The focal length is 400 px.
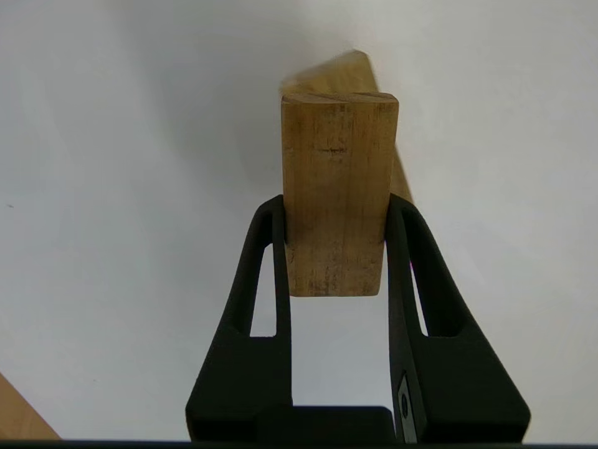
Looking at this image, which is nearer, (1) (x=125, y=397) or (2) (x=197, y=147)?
(2) (x=197, y=147)

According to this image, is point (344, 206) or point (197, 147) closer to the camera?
point (344, 206)

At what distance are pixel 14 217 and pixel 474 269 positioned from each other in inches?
9.04

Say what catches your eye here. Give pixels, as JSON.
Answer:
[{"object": "rectangular building blocks", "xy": [338, 188]}]

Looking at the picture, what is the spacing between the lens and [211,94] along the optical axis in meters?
0.177

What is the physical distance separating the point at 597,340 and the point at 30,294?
312mm

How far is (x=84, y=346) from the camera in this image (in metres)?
0.218

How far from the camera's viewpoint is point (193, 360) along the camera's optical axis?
22.5cm

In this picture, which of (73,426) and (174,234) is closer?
(174,234)

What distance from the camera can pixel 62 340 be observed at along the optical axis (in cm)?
21.5

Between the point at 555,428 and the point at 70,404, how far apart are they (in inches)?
11.71

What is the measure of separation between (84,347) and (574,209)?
266mm

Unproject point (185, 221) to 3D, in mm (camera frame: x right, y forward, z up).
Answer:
(-55, 196, 2)

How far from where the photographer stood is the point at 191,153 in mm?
185

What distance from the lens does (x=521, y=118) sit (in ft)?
0.597

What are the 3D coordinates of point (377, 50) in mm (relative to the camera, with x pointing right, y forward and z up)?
(33, 168, 73)

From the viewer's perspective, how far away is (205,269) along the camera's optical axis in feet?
0.674

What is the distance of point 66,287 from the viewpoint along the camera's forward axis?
205 mm
